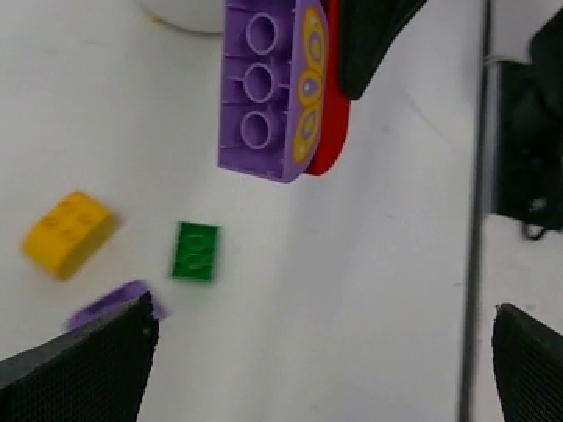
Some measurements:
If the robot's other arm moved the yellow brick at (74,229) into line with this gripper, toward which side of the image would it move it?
Right.
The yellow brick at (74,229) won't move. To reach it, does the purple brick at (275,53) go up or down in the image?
Down.
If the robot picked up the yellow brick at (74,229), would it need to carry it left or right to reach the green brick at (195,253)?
Right.
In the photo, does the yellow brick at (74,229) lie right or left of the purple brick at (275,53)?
Left.
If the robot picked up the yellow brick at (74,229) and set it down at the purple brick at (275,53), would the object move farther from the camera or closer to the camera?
Closer.
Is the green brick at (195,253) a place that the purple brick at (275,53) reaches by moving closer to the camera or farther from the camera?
Farther.
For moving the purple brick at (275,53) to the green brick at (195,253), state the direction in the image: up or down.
Down.
